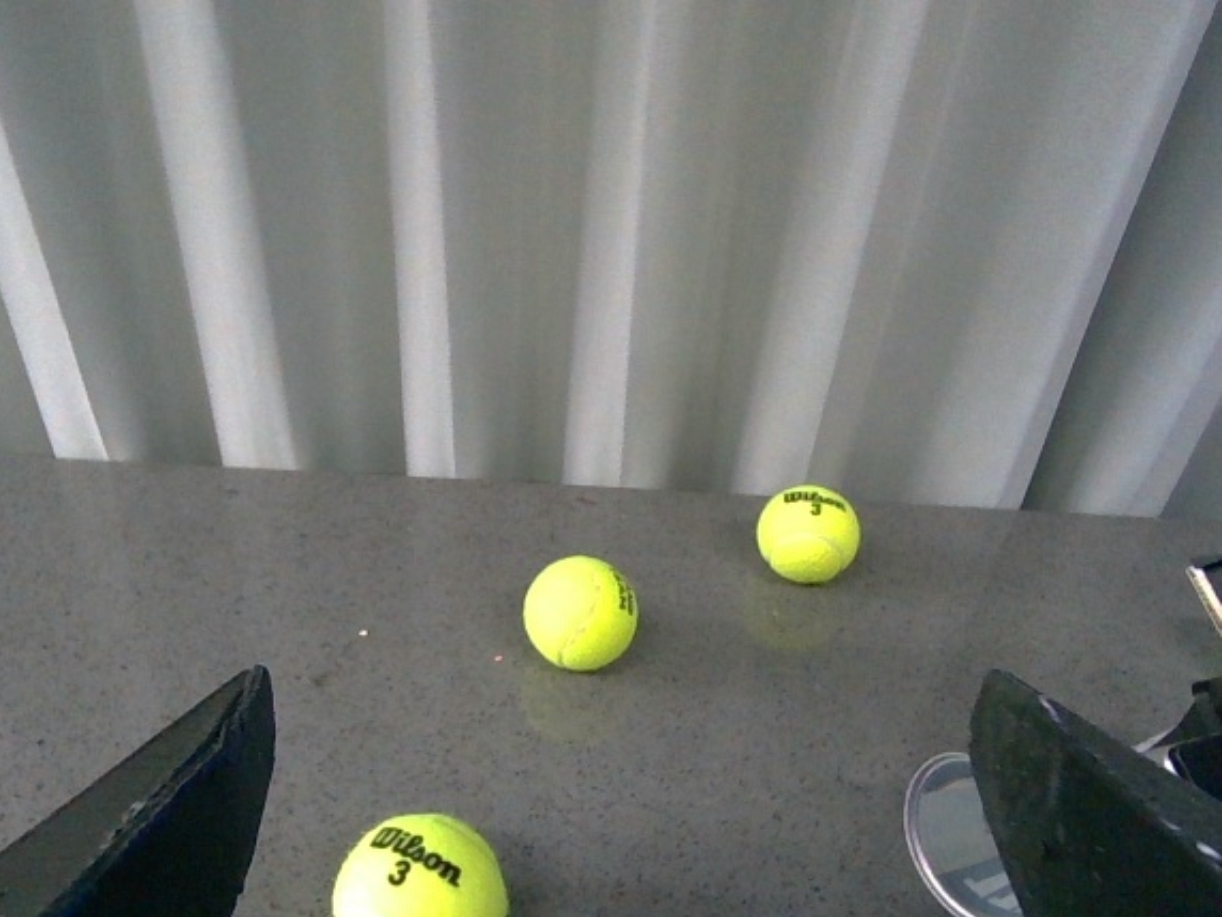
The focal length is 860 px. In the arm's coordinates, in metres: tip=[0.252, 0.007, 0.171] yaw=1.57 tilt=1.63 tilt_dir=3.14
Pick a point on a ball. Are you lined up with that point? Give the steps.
Ball: pixel (421, 903)
Going straight down, the gripper lands: below the image
Gap right in the image ≈ -0.045 m
Gap up in the image ≈ 0.133 m
Image right, in the arm's axes = (cos(yaw), sin(yaw)) = (cos(1.57), sin(1.57)) = (0.001, 1.000)
Image up, in the arm's axes = (-sin(yaw), cos(yaw)) = (-1.000, 0.001)
Move = gap right · image right + gap up · image up = -0.045 · (0.001, 1.000) + 0.133 · (-1.000, 0.001) = (-0.133, -0.045) m
New position = tip + move = (0.252, 0.007) + (-0.133, -0.045) = (0.119, -0.038) m
Length of the move = √((-0.133)² + (-0.045)²) = 0.140 m
Lined up (within 0.02 m)? 0.140 ≥ 0.02, so no
